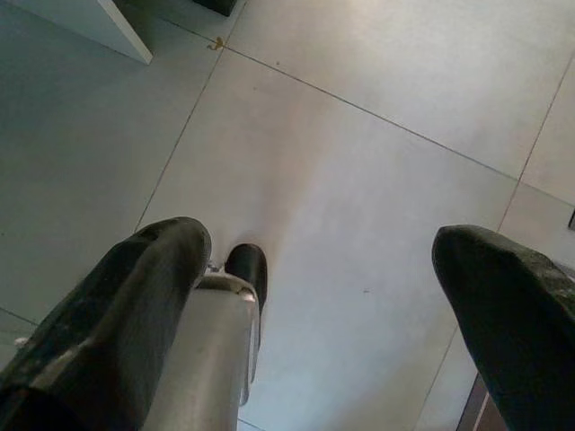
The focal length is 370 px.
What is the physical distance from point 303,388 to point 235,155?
42.0cm

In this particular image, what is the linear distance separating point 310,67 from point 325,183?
20.3 cm

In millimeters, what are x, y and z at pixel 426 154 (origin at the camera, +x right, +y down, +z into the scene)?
(241, -97, 629)

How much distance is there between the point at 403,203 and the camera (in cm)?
62.8

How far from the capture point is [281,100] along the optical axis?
62.5 cm

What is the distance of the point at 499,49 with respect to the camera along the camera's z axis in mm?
632

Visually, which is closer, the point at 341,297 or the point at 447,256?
the point at 447,256

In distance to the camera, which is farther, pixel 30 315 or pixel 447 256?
pixel 30 315

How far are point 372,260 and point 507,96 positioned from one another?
0.373m

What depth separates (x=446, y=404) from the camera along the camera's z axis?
0.626 metres

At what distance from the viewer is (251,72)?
0.625 metres

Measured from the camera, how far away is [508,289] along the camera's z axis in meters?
0.071

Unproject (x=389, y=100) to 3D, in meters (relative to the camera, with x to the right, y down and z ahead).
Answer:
(0.177, -0.192, 0.629)

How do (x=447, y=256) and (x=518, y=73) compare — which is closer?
(x=447, y=256)

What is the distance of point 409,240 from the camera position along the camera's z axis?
24.70 inches

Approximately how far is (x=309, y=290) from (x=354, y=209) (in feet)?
0.526

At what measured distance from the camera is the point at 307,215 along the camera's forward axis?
626mm

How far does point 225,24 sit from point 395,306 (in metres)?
0.572

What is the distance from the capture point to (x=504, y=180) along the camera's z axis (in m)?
0.630

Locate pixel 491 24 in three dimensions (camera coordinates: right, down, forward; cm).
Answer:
(35.8, -32.6, 63.2)

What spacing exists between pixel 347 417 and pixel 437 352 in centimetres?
19.3
